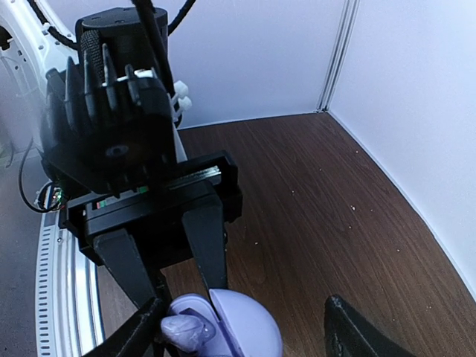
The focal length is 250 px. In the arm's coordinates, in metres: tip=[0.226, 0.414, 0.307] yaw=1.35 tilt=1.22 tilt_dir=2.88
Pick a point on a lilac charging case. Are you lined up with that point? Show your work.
Lilac charging case: at (247, 330)
Spot straight below the gripper: (245, 312)
Offset right in the picture ≈ -0.001 m
Offset up in the picture ≈ -0.010 m
Picture right, in the arm's axes = (cos(yaw), sin(yaw)) = (cos(1.35), sin(1.35)) = (0.219, 0.976)
Picture up, in the arm's axes = (-sin(yaw), cos(yaw)) = (-0.976, 0.219)
Move = offset right × picture right + offset up × picture up = -0.001 × (0.219, 0.976) + (-0.010) × (-0.976, 0.219) = (0.010, -0.003) m
Goal = tip + move = (0.226, 0.414) + (0.010, -0.003) = (0.236, 0.411) m
Length of the move = √(0.010² + (-0.003)²) = 0.010 m
Lined up (within 0.02 m)? 0.010 < 0.02, so yes
